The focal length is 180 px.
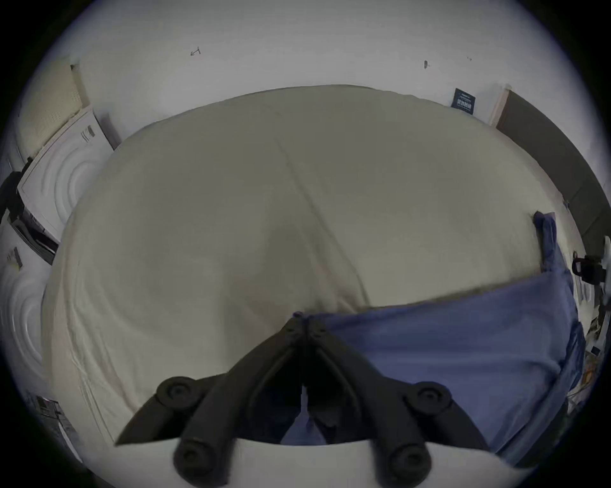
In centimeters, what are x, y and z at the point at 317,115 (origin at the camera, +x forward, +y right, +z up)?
(30.4, 2.4, 26.3)

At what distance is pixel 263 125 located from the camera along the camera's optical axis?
0.283m

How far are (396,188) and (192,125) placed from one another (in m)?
0.540

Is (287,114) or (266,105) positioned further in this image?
(266,105)

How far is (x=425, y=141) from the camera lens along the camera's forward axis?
251 mm

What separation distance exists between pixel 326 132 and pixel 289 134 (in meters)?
0.059

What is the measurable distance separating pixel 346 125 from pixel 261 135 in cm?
15.1

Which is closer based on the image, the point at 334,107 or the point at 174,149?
the point at 174,149

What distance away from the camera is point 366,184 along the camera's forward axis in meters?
0.188

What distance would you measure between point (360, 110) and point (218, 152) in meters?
0.319

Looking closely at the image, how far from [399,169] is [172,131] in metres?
0.602

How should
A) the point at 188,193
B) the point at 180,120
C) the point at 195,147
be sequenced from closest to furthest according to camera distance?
the point at 188,193, the point at 195,147, the point at 180,120

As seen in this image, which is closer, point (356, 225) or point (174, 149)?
point (356, 225)

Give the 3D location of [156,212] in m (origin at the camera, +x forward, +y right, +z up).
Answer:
(0.192, -0.208, 0.045)

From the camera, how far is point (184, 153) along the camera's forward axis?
261mm

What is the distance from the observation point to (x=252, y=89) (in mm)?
552

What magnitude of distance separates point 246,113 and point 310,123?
7.62 inches

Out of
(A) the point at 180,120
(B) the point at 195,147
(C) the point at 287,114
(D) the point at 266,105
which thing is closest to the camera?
(B) the point at 195,147

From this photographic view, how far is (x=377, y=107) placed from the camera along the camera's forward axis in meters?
0.348

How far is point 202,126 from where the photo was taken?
337mm

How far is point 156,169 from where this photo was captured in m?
0.246

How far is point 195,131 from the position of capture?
12.76 inches

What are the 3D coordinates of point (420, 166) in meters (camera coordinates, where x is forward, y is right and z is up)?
(0.209, 0.163, 0.112)
